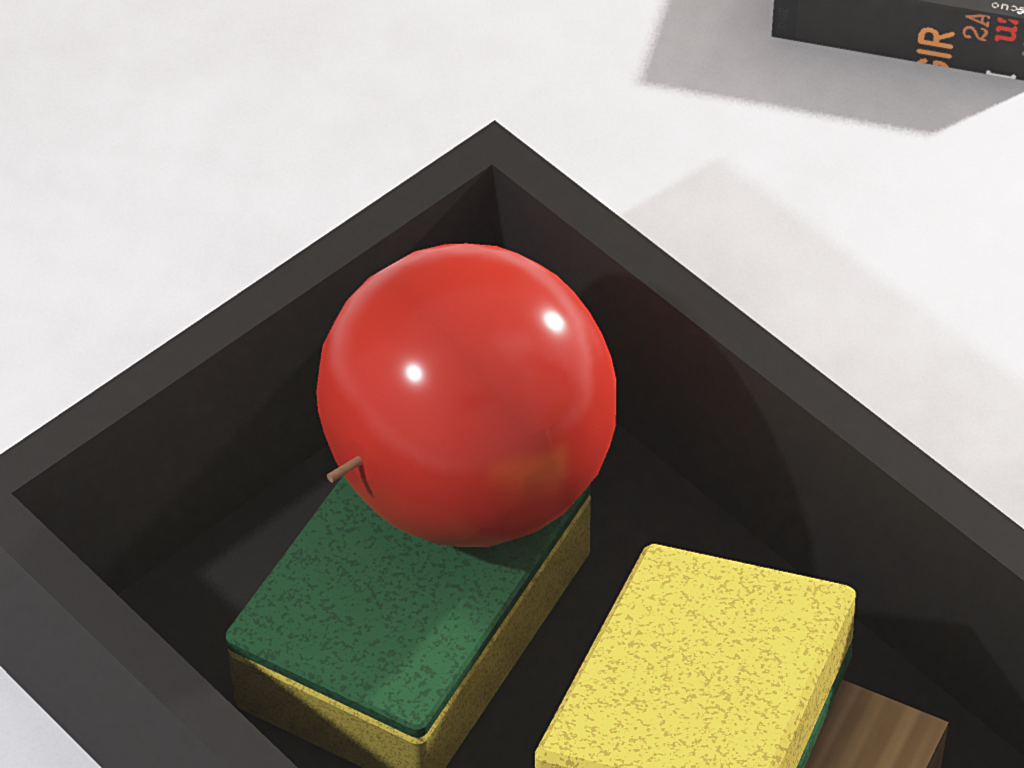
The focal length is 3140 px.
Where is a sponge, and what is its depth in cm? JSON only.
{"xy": [394, 631], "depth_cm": 85.5}
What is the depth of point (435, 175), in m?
0.911
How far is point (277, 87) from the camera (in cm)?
104.0
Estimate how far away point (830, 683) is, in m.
0.815
